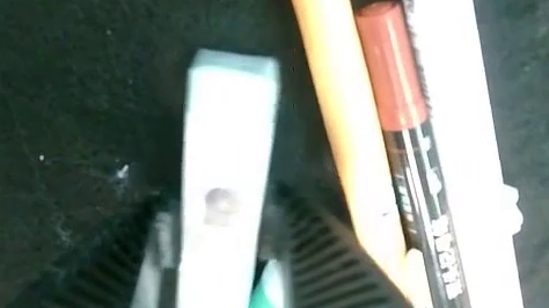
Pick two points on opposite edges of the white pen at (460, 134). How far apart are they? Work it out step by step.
Real span ≈ 1.3 cm
Edges: (436, 140), (492, 127)
Span in pixels = √((492 − 436)² + (140 − 127)²) = 57 px
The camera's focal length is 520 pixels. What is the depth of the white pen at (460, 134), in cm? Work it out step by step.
Depth = focal length × real span / span in pixels = 520 × 1.3 / 57 = 11.9 cm
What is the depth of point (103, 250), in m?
0.106
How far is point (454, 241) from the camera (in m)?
0.132
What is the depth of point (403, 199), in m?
0.132
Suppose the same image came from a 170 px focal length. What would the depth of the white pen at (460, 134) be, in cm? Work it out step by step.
Depth = focal length × real span / span in pixels = 170 × 1.3 / 57 = 3.9 cm
